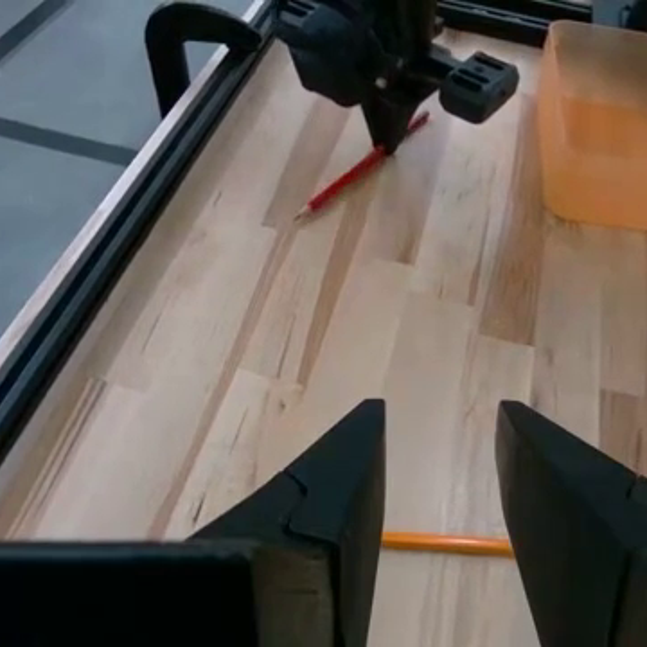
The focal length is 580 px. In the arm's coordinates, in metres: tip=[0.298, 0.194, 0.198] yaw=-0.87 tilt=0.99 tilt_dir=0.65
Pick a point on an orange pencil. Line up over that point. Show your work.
Orange pencil: at (423, 541)
Where the gripper would land: (384, 631)
Error right in the image: about 0.019 m
Error up in the image: about 0.041 m
Image right, in the arm's axes = (cos(yaw), sin(yaw)) = (cos(-0.87), sin(-0.87)) = (0.645, -0.764)
Image up, in the arm's axes = (-sin(yaw), cos(yaw)) = (0.764, 0.645)
Move = error right * image right + error up * image up = 0.019 * (0.645, -0.764) + 0.041 * (0.764, 0.645) = (0.044, 0.012) m
New position = tip + move = (0.298, 0.194) + (0.044, 0.012) = (0.342, 0.206) m
Distance to move = sqrt(0.044^2 + 0.012^2) = 0.046 m
Lined up to begin with (within 0.02 m)? 0.046 >= 0.02, so no
